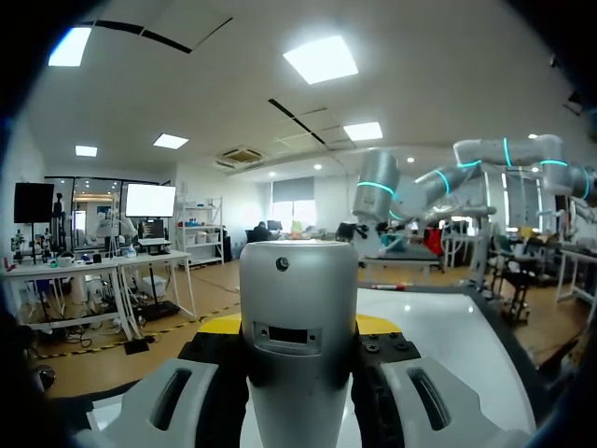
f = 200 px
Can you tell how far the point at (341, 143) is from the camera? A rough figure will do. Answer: Somewhere near 3.6 m.
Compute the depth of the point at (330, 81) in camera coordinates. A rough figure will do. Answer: The point at (330, 81) sits about 1.8 m away.
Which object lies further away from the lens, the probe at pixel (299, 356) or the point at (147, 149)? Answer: Probably the point at (147, 149).
